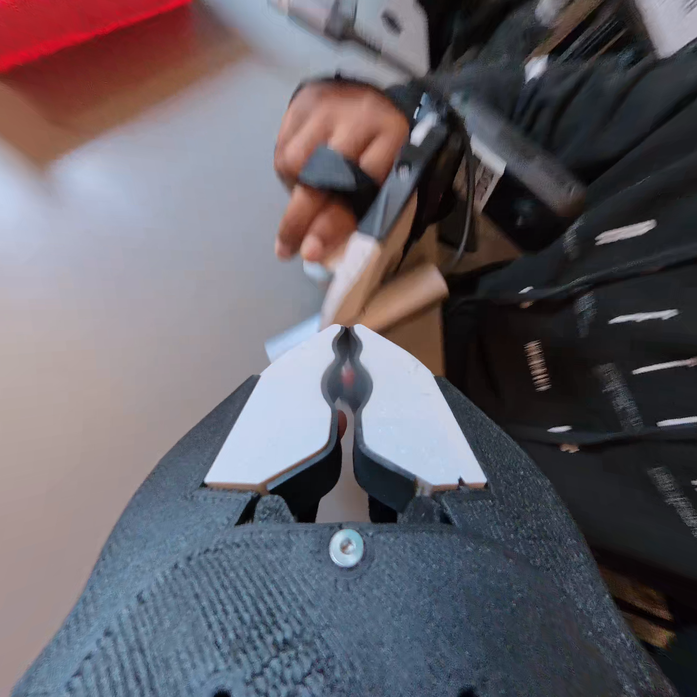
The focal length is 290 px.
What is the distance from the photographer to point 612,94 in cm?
27.3

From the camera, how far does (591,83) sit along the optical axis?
0.284 m

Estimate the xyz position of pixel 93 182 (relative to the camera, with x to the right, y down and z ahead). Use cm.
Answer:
(-18.2, -11.9, 20.8)

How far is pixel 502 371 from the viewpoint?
298 millimetres

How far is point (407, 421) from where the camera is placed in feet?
0.260

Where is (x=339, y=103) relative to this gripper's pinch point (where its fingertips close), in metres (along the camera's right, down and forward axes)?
(-0.004, -0.127, 0.018)

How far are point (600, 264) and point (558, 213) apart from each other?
0.445 feet

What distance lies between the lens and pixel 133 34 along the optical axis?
0.794ft

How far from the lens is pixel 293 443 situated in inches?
2.86

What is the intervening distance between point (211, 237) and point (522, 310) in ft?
0.980

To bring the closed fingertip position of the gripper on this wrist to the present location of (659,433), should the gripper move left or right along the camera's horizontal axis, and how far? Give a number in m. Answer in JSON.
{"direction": "right", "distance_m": 0.224}

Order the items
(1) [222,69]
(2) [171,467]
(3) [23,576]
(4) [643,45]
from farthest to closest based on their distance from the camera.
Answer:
(4) [643,45], (1) [222,69], (3) [23,576], (2) [171,467]

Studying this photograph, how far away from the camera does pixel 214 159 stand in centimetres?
25.4

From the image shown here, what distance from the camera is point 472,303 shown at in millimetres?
336

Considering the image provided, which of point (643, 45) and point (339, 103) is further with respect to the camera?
point (643, 45)

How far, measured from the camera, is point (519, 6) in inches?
27.27

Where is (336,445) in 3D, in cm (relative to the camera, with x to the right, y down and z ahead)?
(-0.3, 2.5, 7.4)

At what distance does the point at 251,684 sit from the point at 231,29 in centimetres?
44.9

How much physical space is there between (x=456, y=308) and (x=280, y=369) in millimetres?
301

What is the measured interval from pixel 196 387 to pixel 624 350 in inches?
13.10

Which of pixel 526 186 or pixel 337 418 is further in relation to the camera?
pixel 526 186

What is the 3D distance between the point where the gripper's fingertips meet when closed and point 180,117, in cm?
25.5

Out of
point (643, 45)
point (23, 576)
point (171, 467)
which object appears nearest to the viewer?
point (171, 467)

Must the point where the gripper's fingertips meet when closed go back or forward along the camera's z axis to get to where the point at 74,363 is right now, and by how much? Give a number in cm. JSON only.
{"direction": "forward", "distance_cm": 3.9}

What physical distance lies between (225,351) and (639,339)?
322 millimetres

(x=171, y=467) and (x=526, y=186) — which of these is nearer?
(x=171, y=467)

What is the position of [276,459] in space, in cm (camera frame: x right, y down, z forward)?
(-1.7, 2.6, 6.9)
